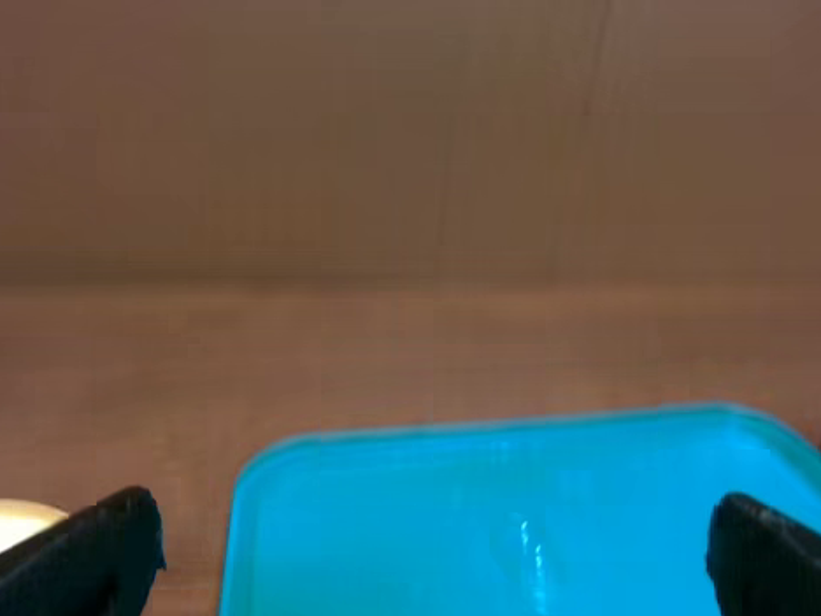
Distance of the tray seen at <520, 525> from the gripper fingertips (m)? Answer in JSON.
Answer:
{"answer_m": 0.285}
